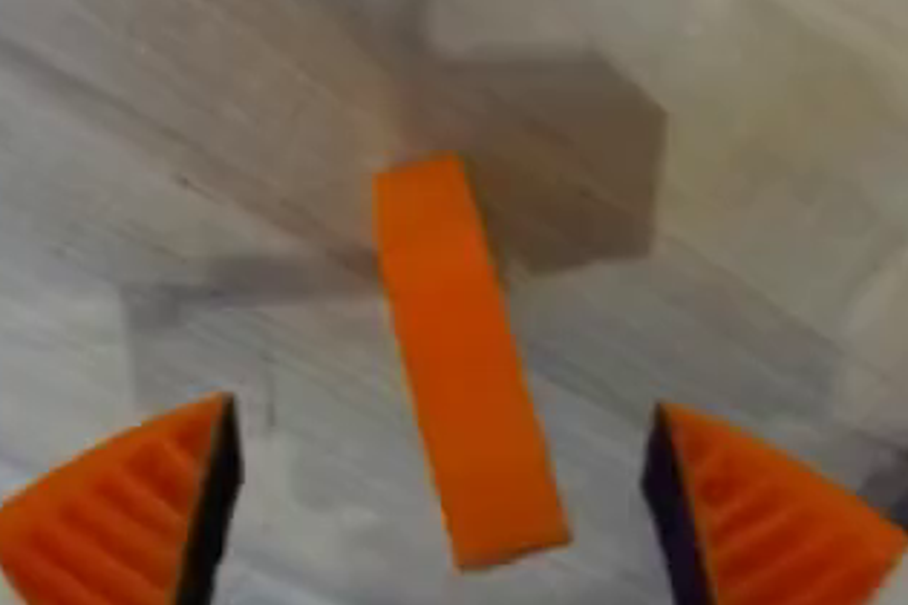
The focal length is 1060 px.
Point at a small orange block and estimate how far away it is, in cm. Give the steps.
Pixel: (479, 424)
Opposite edges: (408, 376), (514, 348)
Size in pixels = sqrt((514 - 408)^2 + (376 - 348)^2) = 110 px
Real size: about 1.9 cm
Distance = focal length * real size / size in pixels = 1060 * 1.9 / 110 = 18.3 cm
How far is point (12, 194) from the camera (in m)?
0.22
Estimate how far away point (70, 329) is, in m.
0.24
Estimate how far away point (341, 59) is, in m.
0.22
